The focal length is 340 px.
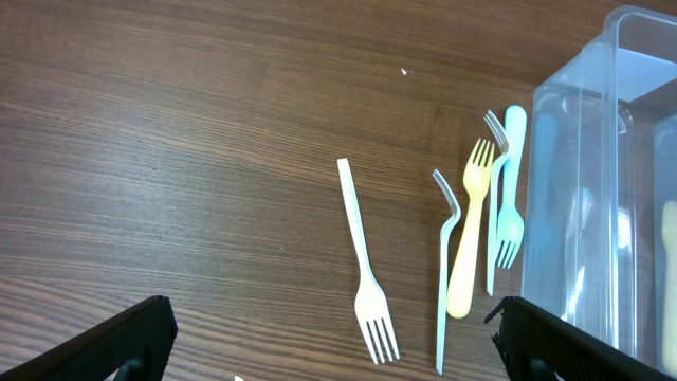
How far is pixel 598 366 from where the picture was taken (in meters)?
0.061

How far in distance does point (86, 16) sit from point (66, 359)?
355 millimetres

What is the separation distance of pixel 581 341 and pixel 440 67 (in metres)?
0.321

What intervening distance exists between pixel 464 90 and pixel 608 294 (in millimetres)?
213

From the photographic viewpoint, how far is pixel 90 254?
26.2 centimetres

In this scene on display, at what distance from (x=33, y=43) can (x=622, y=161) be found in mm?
562

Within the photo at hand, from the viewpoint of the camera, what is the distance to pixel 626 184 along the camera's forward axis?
34.0cm

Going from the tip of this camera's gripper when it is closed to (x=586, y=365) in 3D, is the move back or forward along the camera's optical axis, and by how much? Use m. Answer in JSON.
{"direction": "back", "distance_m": 0.032}

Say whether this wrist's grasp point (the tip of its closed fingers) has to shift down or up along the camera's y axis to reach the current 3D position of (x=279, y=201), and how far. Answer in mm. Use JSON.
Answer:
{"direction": "up", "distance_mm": 25}

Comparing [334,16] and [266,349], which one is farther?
[334,16]

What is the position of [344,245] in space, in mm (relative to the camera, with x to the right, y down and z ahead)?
(4, 45, 290)

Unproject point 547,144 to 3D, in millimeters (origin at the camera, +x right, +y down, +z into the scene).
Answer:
(199, -45, 326)

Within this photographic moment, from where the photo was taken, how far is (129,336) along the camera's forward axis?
7.6 cm

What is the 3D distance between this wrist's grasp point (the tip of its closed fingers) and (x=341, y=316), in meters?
0.194

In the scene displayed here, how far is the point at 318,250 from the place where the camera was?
0.287 m

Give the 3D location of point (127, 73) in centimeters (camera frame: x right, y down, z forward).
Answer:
(-18.5, -10.3, 29.8)

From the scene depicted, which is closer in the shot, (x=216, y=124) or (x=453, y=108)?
(x=216, y=124)

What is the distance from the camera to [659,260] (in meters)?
0.327

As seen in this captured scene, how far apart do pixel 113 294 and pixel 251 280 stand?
10.2 cm

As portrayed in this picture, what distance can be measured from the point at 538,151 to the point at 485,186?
73 mm

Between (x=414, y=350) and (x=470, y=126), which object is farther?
(x=470, y=126)

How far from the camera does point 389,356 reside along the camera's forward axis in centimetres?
27.5

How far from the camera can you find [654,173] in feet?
1.139

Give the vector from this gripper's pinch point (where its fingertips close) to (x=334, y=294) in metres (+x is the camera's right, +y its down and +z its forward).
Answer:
(-0.002, 0.051, 0.185)

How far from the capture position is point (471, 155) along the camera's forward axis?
0.322 metres
